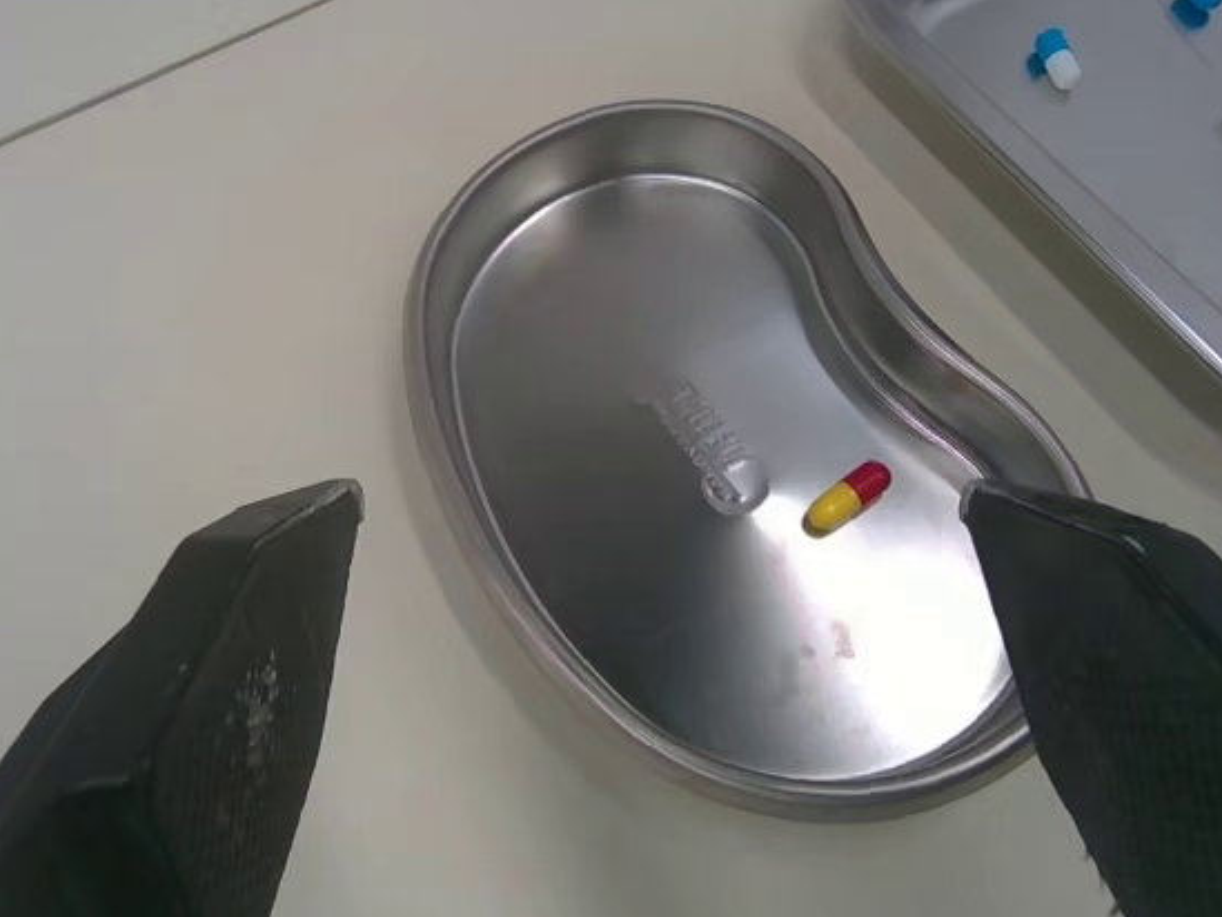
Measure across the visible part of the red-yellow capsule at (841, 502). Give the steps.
True span ≈ 2.2 cm
Edges: (809, 529), (885, 467)
Span in the image = √((885 − 809)² + (529 − 467)²) = 98 px
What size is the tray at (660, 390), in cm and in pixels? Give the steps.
True span ≈ 17.1 cm
Edges: (478, 177), (990, 775)
Span in the image = √((990 − 478)² + (775 − 177)²) = 787 px
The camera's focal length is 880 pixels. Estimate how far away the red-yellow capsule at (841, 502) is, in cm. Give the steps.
Distance from the camera = focal length × true span / span in the image = 880 × 2.2 / 98 = 19.8 cm
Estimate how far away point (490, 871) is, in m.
0.16
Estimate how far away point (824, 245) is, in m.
0.21
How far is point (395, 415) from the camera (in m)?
0.22
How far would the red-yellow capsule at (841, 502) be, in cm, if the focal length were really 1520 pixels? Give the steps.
Distance from the camera = focal length × true span / span in the image = 1520 × 2.2 / 98 = 34.1 cm
